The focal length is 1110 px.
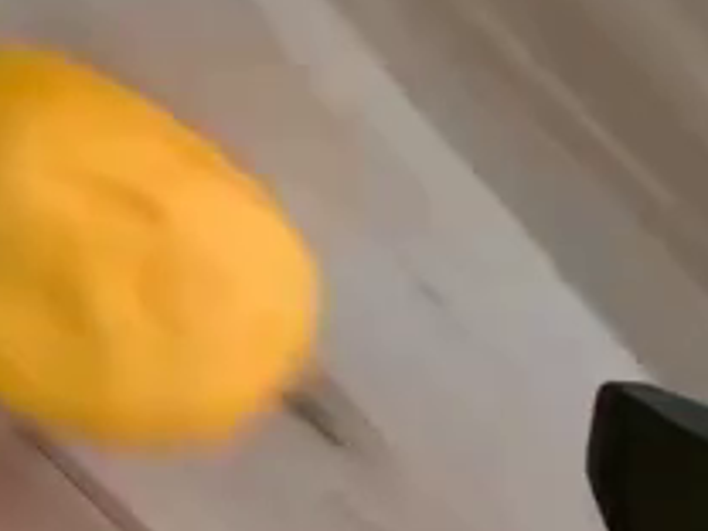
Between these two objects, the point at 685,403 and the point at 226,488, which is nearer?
the point at 685,403

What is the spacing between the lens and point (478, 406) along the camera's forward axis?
0.711 feet

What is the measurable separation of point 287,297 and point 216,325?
0.040ft

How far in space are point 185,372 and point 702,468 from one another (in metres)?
0.079

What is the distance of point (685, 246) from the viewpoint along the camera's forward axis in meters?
0.214

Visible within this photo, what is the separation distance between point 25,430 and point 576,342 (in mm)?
104

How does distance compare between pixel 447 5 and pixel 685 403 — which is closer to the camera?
pixel 685 403

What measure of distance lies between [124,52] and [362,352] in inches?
2.78

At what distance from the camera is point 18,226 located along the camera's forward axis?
0.487 ft

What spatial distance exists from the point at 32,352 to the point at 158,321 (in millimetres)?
19

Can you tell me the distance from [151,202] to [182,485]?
3.13 inches

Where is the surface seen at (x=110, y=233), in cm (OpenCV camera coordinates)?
(-3.4, -0.4, 15.0)

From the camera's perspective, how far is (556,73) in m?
0.203

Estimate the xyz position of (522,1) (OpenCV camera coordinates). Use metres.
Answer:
(0.028, -0.045, 0.199)

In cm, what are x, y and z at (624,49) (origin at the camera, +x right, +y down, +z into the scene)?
(4.5, -3.7, 20.4)

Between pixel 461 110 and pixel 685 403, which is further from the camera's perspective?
pixel 461 110

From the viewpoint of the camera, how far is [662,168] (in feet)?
0.689

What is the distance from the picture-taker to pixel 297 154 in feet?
0.656

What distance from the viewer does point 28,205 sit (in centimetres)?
14.8

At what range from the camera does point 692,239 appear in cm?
21.4

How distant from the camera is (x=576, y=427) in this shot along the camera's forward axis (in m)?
0.220
